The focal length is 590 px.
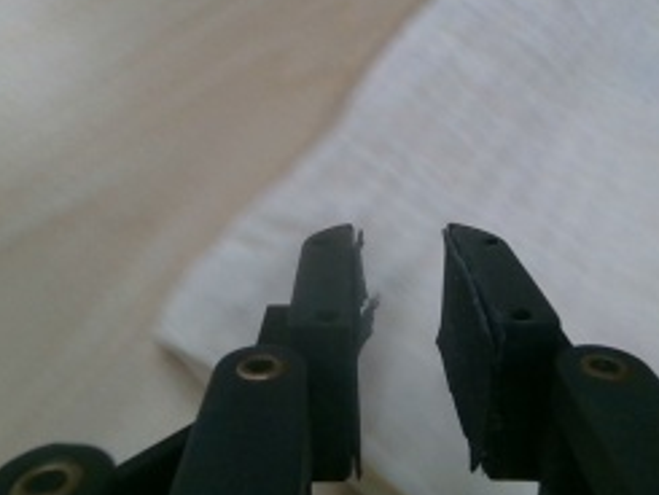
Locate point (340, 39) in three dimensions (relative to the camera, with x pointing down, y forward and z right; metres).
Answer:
(-0.071, 0.197, 0.004)

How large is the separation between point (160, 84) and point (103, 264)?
0.209 ft

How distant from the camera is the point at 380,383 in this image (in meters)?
0.138

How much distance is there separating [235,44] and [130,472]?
0.158 meters

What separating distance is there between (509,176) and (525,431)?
11.3cm

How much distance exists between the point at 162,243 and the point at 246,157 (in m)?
0.035

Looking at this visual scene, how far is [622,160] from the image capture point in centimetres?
17.9

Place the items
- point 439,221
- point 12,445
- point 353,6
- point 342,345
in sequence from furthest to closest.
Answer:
point 353,6 > point 439,221 > point 12,445 > point 342,345

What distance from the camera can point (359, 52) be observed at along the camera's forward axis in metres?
0.195

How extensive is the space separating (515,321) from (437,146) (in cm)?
11.1

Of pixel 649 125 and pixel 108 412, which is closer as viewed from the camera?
pixel 108 412

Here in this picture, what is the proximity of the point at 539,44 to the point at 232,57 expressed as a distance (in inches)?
4.24

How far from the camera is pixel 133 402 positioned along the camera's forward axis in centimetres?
13.1

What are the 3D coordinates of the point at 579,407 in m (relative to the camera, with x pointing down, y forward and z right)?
(0.017, 0.061, 0.027)

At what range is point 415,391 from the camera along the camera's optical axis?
137 mm

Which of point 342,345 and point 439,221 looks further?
point 439,221

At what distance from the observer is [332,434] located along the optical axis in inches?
2.96

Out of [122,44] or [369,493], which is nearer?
[369,493]

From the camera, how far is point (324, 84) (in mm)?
186

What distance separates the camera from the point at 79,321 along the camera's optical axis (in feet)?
0.458

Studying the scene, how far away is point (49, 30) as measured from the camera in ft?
0.620

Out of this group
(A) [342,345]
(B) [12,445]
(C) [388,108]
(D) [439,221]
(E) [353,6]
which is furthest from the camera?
(E) [353,6]

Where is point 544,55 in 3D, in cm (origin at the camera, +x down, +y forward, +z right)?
(-6.8, 20.2, 7.6)
